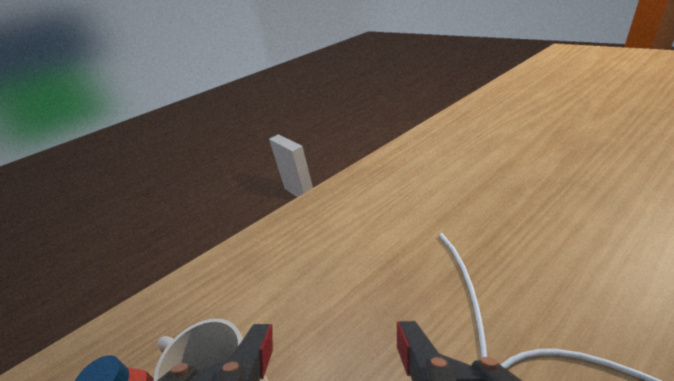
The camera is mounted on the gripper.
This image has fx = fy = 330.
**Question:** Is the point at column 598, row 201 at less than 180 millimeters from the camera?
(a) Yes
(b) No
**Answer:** b

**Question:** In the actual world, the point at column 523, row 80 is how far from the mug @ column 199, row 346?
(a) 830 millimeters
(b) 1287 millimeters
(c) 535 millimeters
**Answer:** a

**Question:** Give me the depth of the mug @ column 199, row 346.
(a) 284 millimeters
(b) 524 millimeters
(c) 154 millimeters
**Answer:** a

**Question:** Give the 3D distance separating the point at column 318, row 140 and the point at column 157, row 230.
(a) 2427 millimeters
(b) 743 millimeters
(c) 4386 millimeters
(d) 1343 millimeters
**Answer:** d

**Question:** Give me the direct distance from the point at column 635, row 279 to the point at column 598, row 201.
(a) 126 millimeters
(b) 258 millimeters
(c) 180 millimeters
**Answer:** a

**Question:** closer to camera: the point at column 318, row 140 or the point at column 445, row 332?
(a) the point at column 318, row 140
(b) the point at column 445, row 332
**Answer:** b

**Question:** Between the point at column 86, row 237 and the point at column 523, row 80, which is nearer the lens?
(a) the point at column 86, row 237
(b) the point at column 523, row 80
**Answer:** b

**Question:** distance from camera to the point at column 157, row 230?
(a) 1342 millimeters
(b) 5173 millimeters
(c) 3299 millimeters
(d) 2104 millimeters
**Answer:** d

